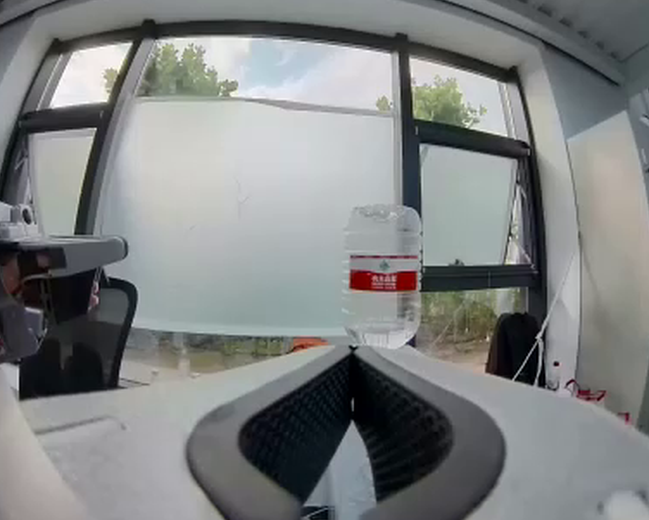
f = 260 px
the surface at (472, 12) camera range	0.99 meters
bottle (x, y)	(384, 275)
